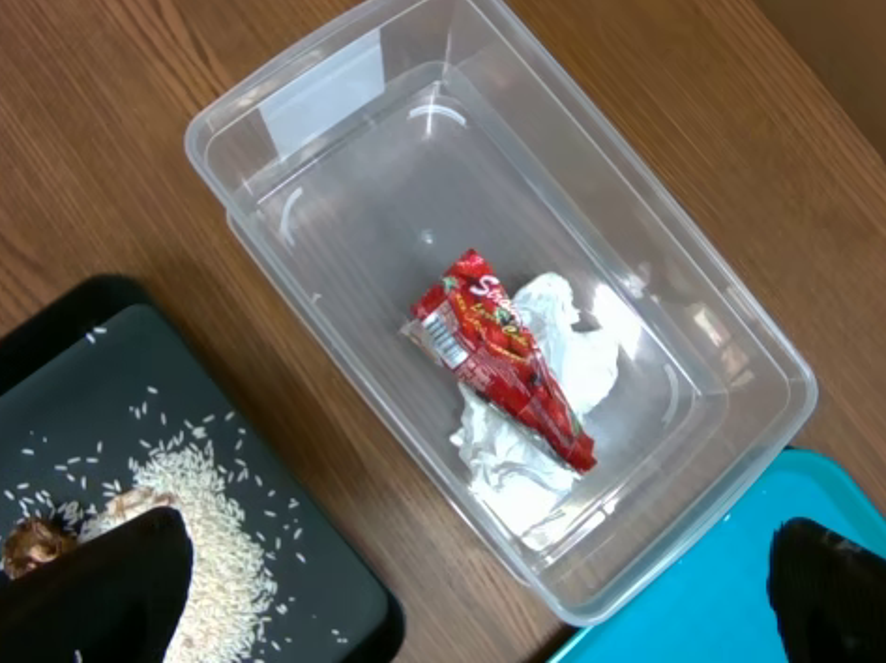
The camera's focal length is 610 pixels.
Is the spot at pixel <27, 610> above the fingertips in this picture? no
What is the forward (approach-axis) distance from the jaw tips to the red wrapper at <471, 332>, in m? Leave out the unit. 0.231
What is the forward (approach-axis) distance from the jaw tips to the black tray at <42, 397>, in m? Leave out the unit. 0.231
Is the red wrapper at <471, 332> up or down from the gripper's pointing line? down
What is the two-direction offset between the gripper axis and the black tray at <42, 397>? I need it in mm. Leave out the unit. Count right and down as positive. [-263, 122]
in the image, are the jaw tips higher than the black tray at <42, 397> no
